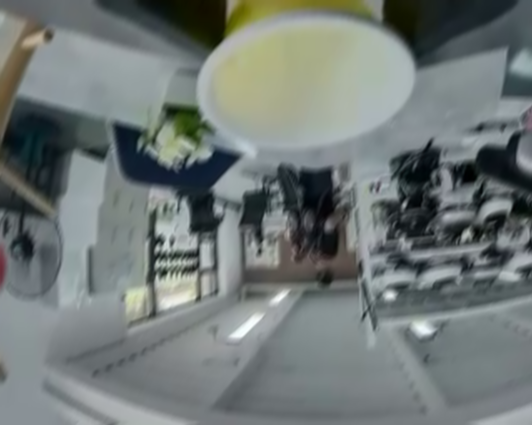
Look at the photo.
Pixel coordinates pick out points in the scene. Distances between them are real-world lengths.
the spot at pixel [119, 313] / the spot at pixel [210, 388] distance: 1.82 metres
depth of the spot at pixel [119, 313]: 3.44 metres
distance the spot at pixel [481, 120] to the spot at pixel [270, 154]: 0.60 metres
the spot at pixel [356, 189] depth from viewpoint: 1.67 metres
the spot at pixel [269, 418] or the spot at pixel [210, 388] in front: the spot at pixel [269, 418]
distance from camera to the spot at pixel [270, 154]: 0.74 metres
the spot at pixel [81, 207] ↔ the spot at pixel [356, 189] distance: 2.80 metres
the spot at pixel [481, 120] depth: 0.49 metres
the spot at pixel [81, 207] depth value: 2.51 metres
